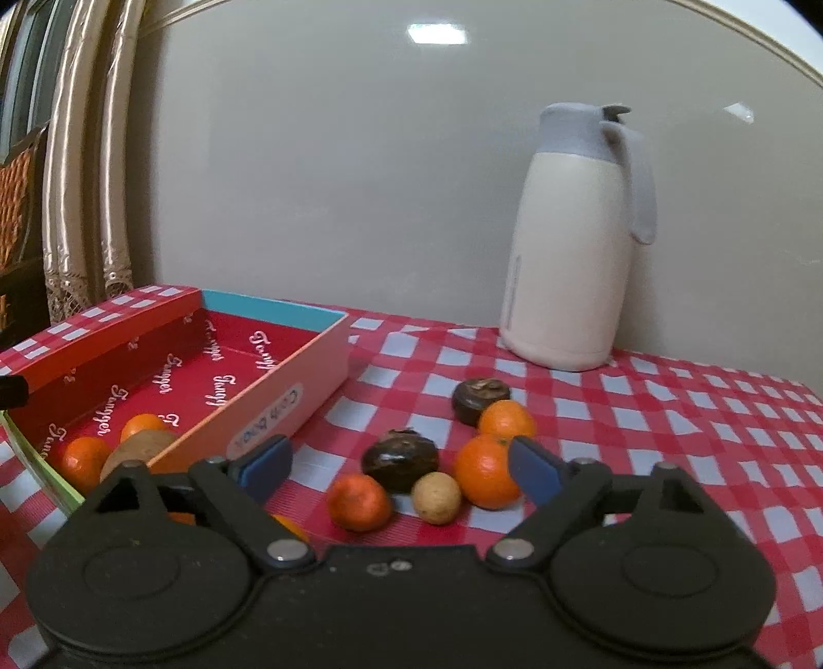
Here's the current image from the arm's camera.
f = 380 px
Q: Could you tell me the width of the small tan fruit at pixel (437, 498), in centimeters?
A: 2.5 centimeters
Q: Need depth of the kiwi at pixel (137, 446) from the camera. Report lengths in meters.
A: 0.142 meters
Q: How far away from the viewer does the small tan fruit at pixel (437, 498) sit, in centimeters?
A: 17.8 centimeters
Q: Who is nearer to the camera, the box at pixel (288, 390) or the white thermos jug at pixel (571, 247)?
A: the box
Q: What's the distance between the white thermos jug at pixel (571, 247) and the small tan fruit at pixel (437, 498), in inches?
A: 10.1 inches
